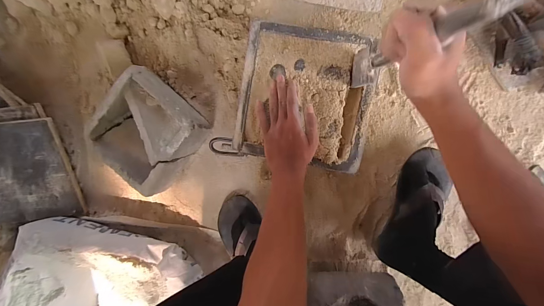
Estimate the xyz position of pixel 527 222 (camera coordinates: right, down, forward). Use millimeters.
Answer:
(251, 68, 249)

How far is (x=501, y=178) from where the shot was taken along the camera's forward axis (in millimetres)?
253

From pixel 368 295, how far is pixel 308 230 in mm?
176

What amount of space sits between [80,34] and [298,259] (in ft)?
2.436

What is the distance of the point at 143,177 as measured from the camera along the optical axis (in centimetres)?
54.5

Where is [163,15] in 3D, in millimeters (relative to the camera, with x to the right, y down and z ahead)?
(-231, -294, 541)

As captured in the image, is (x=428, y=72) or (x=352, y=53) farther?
(x=352, y=53)

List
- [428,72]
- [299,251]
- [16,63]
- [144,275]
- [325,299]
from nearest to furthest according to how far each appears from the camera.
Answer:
1. [428,72]
2. [299,251]
3. [325,299]
4. [144,275]
5. [16,63]

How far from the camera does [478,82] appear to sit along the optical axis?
1.747 ft

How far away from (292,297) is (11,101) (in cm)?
76.9

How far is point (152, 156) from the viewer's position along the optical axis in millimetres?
525

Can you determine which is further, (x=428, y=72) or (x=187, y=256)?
(x=187, y=256)

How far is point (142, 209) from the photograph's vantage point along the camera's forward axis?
65.1cm

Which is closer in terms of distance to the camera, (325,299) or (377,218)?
(325,299)

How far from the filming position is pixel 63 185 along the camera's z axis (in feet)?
2.018

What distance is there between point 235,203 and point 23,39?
664 millimetres

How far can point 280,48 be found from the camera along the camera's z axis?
0.458 metres

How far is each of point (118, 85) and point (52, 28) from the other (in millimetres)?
305

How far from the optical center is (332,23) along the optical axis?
1.803 feet

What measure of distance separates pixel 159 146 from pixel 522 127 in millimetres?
766

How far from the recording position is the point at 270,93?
0.457m

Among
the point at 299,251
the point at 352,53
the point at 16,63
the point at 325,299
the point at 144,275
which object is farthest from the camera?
the point at 16,63

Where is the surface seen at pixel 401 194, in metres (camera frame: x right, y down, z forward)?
(0.281, 0.089, 0.548)
